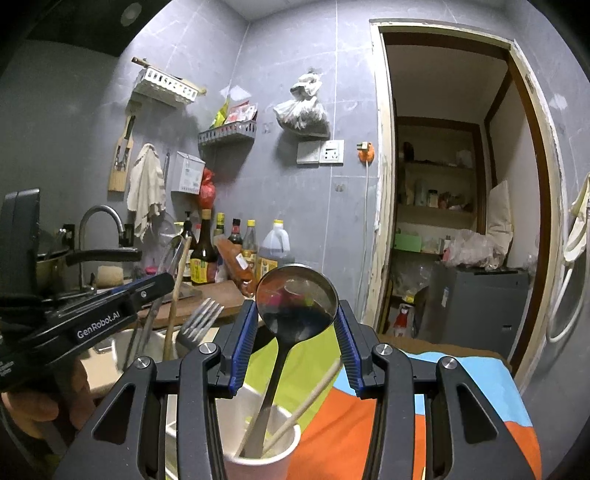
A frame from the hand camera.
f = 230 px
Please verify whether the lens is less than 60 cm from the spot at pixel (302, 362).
yes
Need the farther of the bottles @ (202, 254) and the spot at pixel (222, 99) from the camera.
the spot at pixel (222, 99)
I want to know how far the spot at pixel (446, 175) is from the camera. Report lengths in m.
1.590 m
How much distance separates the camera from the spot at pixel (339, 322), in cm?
10.6 cm
